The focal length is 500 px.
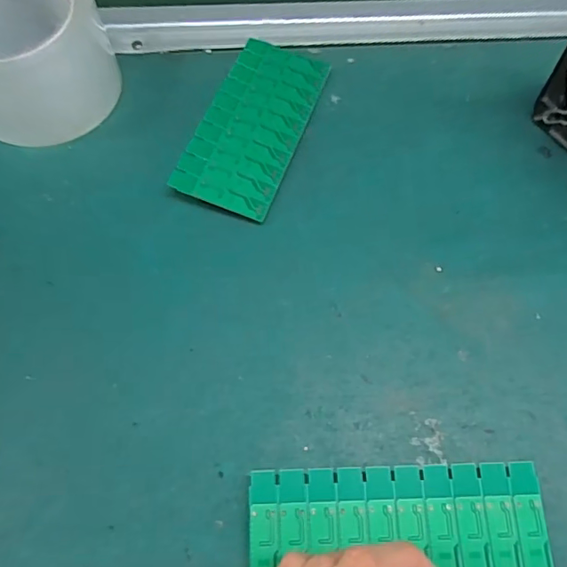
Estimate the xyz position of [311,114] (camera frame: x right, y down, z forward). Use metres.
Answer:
(0.019, -0.116, 0.355)

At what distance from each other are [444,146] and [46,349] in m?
0.280

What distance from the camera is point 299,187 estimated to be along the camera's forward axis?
0.328 metres

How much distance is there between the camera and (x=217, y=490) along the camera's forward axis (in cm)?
24.8

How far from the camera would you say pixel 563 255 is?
0.305 metres

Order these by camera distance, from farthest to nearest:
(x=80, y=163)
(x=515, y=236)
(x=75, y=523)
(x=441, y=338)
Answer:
(x=80, y=163), (x=515, y=236), (x=441, y=338), (x=75, y=523)

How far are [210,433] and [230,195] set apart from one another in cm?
14.6

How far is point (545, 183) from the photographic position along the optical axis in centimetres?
33.0

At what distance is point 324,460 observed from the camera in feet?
0.833

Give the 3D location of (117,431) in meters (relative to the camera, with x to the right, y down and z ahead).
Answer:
(-0.087, 0.078, 0.263)

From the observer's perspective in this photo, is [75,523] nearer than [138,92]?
Yes

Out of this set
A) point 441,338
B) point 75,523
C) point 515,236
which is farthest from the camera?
point 515,236

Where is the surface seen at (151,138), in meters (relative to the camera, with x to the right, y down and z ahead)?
(-0.090, -0.098, 0.350)

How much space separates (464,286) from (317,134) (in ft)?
0.463

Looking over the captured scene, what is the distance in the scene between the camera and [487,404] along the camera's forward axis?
0.266m

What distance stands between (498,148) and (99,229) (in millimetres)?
265

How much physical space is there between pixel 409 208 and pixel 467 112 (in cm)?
9.3

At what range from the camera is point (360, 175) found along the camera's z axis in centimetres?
33.4

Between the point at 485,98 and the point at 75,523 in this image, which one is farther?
the point at 485,98

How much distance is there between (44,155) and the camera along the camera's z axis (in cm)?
35.2

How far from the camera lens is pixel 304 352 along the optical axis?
0.277 metres

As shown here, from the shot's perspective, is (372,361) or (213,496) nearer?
(213,496)
